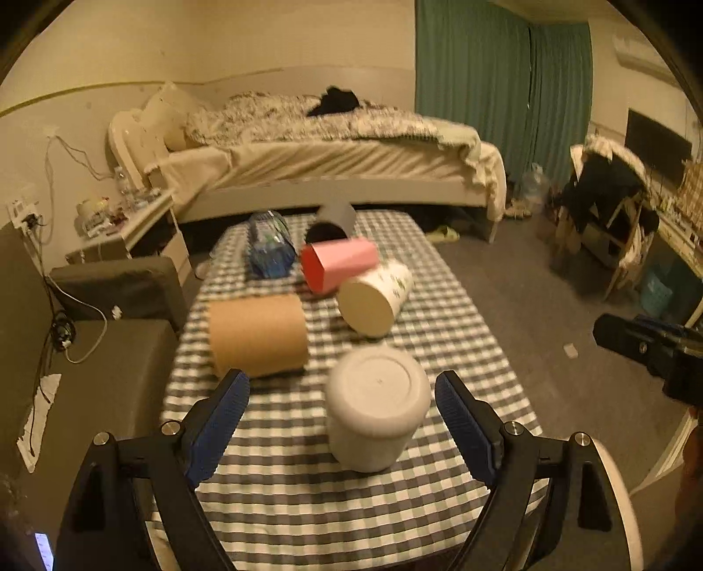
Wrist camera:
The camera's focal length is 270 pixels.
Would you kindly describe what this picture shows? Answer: A robot gripper is held over a table with a checked cloth and several cup-like objects on it, in a room with a bed, a sofa and curtains.
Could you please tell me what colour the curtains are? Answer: The curtains are green.
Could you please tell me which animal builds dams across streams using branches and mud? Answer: Beavers build dams across streams using branches and mud.
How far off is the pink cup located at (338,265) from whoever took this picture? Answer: 0.337 m
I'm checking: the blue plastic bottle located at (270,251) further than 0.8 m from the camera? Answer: nope
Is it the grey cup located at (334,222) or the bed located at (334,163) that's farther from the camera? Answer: the bed
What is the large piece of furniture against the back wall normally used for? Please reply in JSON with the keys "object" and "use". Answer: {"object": "bed", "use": "sleeping and resting"}
